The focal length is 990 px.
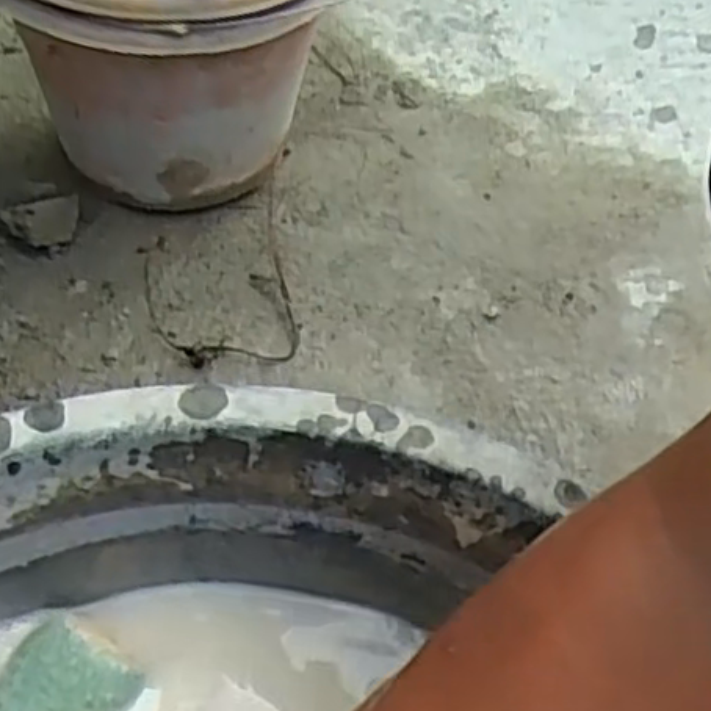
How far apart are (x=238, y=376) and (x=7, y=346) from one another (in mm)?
176

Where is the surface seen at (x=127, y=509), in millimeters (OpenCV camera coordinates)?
(-105, 71, 455)

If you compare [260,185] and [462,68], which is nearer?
[260,185]

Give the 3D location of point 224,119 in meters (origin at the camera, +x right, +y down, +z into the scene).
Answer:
(-0.101, -0.181, 0.747)

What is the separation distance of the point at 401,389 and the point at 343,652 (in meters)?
0.278

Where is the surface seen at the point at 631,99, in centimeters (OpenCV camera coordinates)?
(26.6, -24.7, 95.9)

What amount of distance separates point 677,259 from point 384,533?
1.560 ft

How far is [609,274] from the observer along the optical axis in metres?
0.812

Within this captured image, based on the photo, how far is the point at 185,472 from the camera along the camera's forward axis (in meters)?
0.447

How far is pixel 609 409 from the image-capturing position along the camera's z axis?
2.427ft

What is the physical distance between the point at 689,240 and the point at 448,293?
214 millimetres

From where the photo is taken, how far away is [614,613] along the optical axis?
0.299m

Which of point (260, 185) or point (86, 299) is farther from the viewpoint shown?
point (260, 185)

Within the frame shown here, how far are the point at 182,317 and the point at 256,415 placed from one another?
343mm

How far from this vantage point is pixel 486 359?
2.490 ft

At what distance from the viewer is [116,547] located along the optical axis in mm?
461

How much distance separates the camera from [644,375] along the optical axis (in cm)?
75.9

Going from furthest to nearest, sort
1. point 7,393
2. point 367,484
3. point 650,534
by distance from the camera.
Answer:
point 7,393 → point 367,484 → point 650,534

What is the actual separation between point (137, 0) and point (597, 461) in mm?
444

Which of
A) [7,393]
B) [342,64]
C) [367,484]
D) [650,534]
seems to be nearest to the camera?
[650,534]

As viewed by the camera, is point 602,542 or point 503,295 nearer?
point 602,542

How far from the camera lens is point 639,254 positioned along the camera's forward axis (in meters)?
0.825

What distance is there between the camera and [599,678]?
0.979 ft
